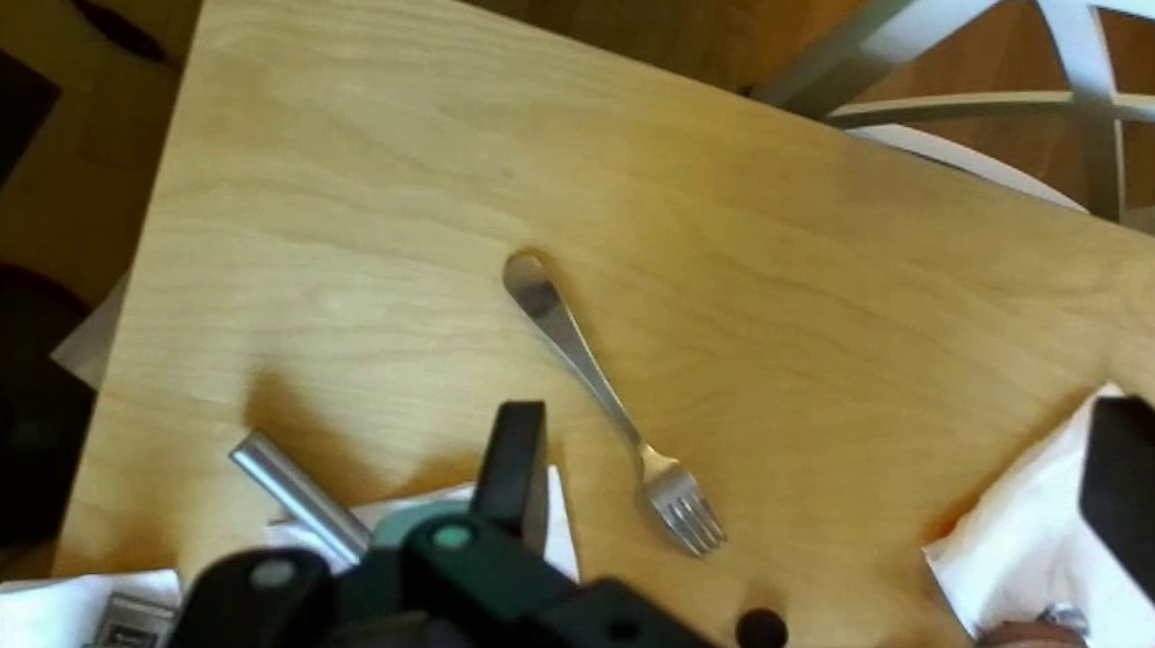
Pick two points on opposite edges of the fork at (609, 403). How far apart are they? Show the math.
Real size ≈ 20.3 cm
Endpoints: (508, 260), (712, 550)
Size in pixels = √((712 - 508)² + (550 - 260)²) = 355 px
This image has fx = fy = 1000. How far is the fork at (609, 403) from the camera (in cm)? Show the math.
Distance = focal length × real size / size in pixels = 1000 × 20.3 / 355 = 57.2 cm
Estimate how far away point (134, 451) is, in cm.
52.3
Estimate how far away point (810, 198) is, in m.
0.566
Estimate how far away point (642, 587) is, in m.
0.586
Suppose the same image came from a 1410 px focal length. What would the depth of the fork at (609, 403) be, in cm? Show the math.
Distance = focal length × real size / size in pixels = 1410 × 20.3 / 355 = 80.6 cm
